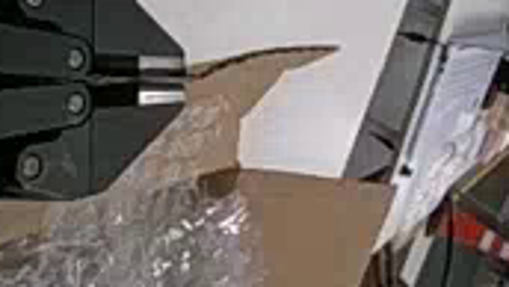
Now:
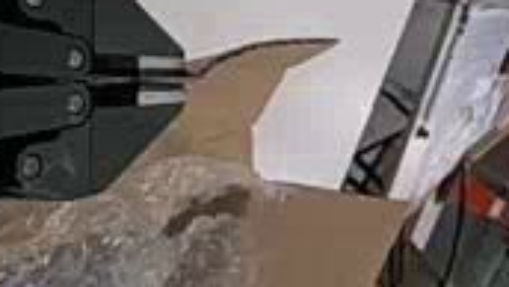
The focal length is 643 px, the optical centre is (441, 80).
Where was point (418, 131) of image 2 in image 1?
[401, 169]
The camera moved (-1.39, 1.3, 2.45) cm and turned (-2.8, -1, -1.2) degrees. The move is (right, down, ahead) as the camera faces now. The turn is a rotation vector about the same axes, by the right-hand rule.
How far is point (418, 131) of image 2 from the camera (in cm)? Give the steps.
Same point in image 1: (401, 169)
Lens distortion: small
With the camera's turn undone = (401, 169) rotated by (2.8, 1, 1.2) degrees = (411, 136)
Shift in x = 411 − 418 = -7 px, too small to triangulate
Estimated depth ≈ 116.0 cm
